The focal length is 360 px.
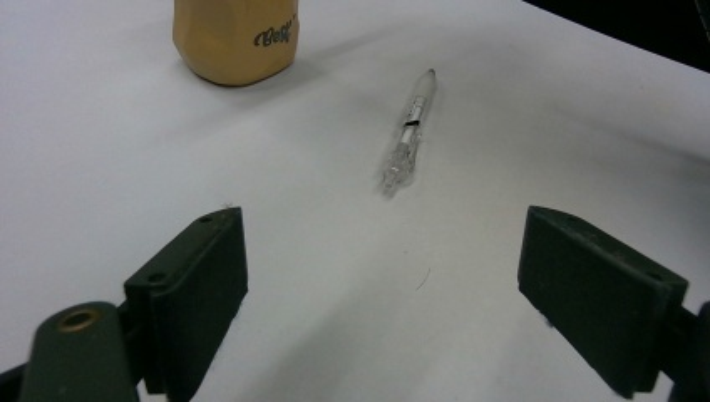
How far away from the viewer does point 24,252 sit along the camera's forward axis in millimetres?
147

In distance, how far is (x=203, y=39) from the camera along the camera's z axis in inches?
8.82

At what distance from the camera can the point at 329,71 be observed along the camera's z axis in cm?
28.3

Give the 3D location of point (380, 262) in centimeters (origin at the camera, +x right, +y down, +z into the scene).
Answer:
(1.2, 2.9, 17.2)

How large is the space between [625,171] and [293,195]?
0.768 ft

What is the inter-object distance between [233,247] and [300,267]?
78 millimetres

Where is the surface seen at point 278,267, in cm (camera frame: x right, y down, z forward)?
(-3.4, 2.9, 16.2)

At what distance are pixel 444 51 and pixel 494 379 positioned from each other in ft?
0.958

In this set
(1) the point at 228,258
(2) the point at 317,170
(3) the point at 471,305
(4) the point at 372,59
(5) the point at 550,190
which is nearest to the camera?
(1) the point at 228,258

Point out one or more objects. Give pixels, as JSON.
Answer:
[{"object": "clear pen", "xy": [409, 131]}]

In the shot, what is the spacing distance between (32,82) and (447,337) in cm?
27.5

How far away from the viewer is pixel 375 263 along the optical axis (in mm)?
171

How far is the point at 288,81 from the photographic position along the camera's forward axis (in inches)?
10.41

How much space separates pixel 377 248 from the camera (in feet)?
0.580

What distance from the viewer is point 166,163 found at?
0.631 feet

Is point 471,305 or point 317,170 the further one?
point 317,170

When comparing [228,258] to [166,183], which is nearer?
[228,258]

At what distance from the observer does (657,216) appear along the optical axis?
0.747 ft
